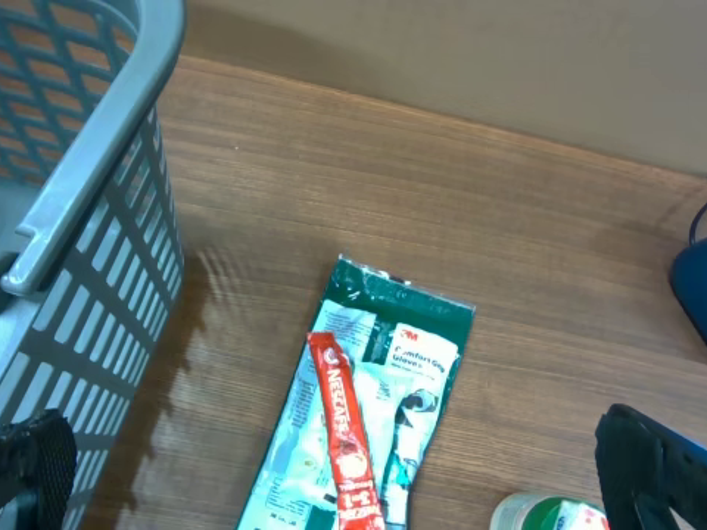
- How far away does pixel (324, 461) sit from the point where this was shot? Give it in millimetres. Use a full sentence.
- Pixel (324, 461) sits 363 millimetres from the camera.
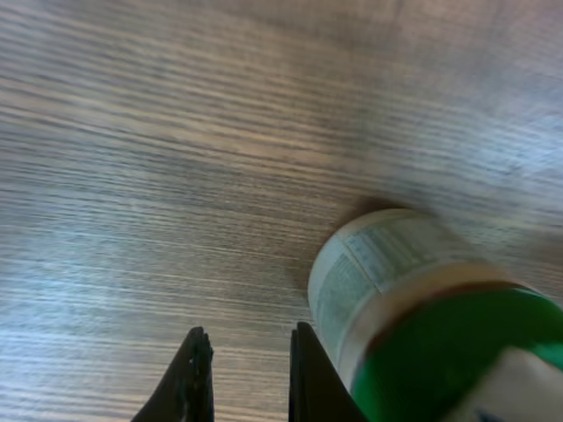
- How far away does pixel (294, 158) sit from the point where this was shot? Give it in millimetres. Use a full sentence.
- Pixel (294, 158) sits 146 millimetres from the camera.
